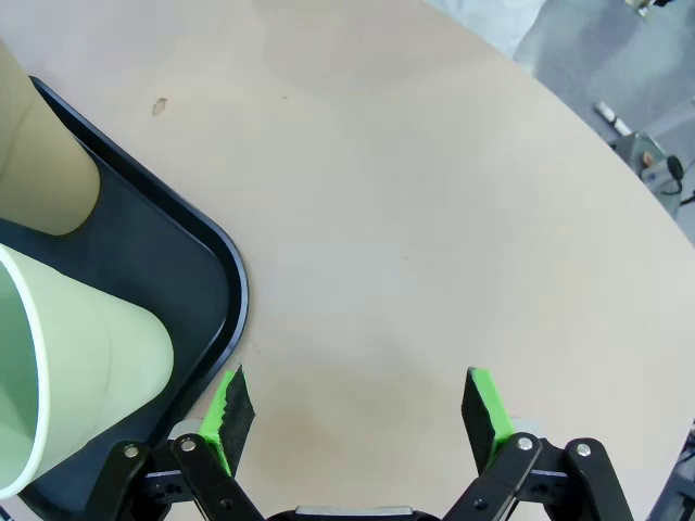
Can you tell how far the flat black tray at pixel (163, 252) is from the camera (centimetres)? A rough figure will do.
24 centimetres
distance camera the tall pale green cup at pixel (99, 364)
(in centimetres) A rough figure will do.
12 centimetres
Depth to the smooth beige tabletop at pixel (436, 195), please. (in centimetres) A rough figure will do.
28 centimetres
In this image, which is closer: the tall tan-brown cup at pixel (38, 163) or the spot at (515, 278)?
The tall tan-brown cup at pixel (38, 163)
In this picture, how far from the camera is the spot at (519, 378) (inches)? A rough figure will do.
10 inches
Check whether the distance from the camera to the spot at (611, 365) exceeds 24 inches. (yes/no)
No
